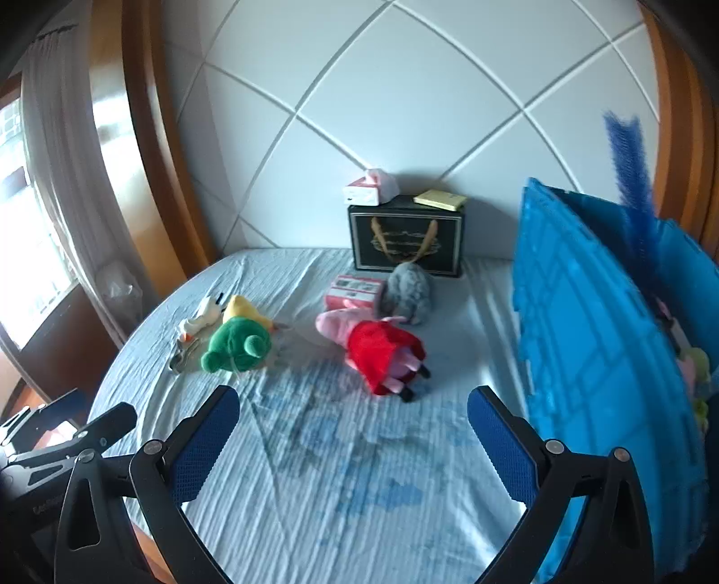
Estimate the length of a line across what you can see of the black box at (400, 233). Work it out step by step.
Actual size ~ 27.0 cm
Edges: (350, 230), (462, 238)
Size in the image = sqrt((462 - 350)**2 + (238 - 230)**2) = 112 px
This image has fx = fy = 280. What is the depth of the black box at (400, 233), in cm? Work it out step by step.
Depth = focal length * actual size / size in the image = 280 * 27.0 / 112 = 67.5 cm
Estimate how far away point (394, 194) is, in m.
0.653
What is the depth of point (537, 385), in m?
0.301
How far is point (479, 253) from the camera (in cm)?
74.4
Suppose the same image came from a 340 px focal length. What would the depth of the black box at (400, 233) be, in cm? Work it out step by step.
Depth = focal length * actual size / size in the image = 340 * 27.0 / 112 = 82.0 cm
